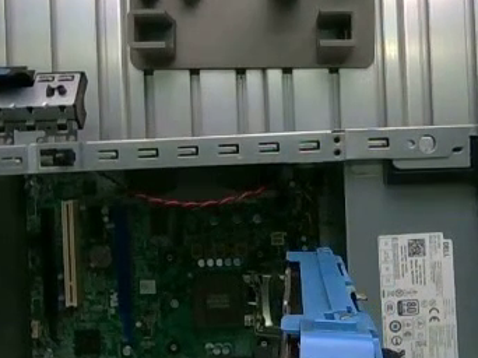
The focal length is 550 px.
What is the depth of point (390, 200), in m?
0.316
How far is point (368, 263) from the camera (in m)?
0.317
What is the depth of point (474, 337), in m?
0.316
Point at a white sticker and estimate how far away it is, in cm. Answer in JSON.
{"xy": [415, 259], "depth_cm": 31.6}
